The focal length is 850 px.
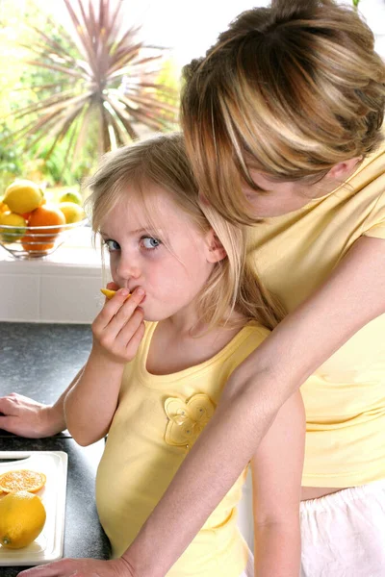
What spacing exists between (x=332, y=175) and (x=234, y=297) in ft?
0.81

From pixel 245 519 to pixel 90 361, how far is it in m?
0.34

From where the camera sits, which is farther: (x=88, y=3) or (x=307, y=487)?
(x=88, y=3)

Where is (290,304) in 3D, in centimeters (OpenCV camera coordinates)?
(15, 2, 131)

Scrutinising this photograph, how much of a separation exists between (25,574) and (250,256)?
1.87 ft

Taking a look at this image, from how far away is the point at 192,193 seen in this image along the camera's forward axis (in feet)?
3.93

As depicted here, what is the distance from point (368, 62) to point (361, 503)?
0.66m

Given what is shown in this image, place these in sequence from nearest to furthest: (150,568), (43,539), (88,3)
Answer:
(150,568)
(43,539)
(88,3)

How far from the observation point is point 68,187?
99.3 inches

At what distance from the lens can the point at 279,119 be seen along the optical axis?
972 millimetres

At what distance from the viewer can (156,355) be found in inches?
51.6

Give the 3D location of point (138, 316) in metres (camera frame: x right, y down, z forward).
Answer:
(-0.08, 0.04, 1.20)

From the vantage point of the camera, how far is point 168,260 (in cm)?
119

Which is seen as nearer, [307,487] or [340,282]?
[340,282]

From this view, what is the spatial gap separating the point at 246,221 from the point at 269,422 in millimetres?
263

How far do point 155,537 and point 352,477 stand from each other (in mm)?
400

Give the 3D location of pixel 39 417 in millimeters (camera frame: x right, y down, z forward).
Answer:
(-278, 236, 1546)

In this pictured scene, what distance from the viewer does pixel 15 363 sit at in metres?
1.87

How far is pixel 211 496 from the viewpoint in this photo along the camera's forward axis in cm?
104

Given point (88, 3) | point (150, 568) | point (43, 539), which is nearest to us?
point (150, 568)

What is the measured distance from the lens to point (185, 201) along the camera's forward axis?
3.92 ft

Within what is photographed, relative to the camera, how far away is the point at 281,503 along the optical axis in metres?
1.13

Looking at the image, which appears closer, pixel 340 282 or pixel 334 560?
pixel 340 282
